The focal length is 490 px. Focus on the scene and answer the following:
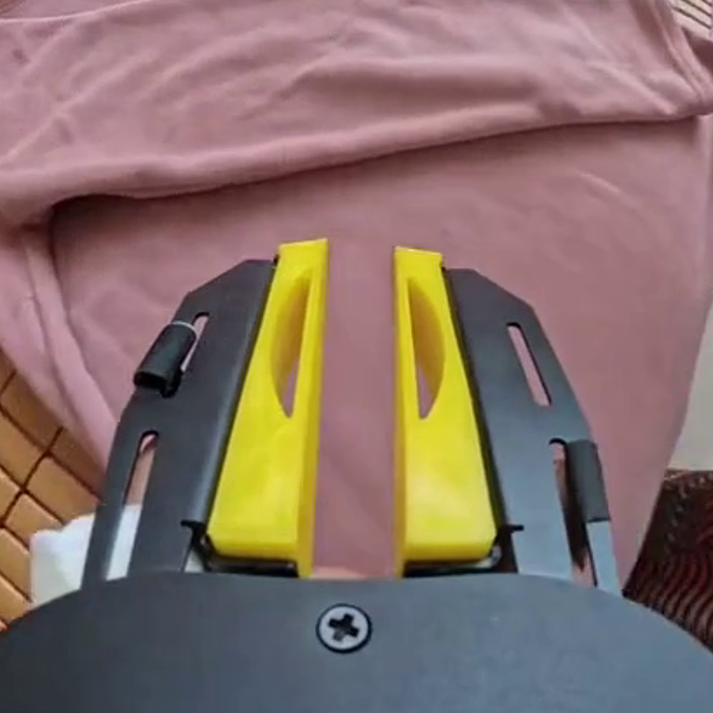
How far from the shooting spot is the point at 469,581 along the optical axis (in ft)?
0.188

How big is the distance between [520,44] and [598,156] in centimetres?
9.4

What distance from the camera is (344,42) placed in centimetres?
26.0

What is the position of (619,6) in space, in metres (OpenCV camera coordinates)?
(0.209, -0.261, 0.278)

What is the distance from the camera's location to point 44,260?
23.4 centimetres

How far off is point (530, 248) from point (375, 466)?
13.8 centimetres

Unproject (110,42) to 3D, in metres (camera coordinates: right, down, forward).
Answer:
(-0.167, -0.197, 0.252)

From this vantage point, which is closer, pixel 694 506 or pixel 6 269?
pixel 6 269

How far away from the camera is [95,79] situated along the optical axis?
24.7cm

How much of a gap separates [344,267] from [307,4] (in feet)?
0.623

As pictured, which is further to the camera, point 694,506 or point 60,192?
point 694,506

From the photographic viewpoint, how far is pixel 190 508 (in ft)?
0.226

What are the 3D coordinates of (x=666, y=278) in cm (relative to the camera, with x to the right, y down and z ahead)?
(18.5, -3.9, 25.4)

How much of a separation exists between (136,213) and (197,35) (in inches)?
5.09

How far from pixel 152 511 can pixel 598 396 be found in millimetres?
230

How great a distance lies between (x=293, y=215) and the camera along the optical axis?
240 mm

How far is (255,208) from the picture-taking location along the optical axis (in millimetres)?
240

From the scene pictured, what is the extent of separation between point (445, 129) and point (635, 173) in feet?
0.416

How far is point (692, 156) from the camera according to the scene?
26.9 cm

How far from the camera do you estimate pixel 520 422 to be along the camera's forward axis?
8.0 centimetres
